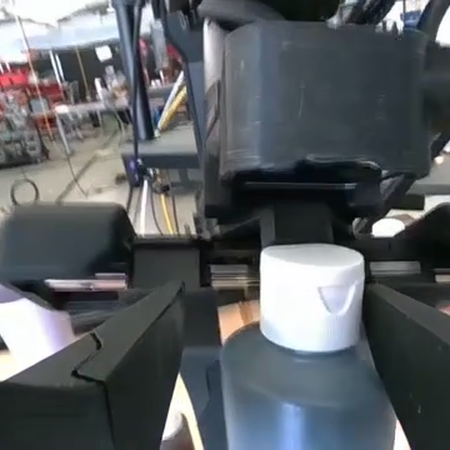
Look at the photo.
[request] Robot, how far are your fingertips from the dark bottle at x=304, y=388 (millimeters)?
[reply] 24
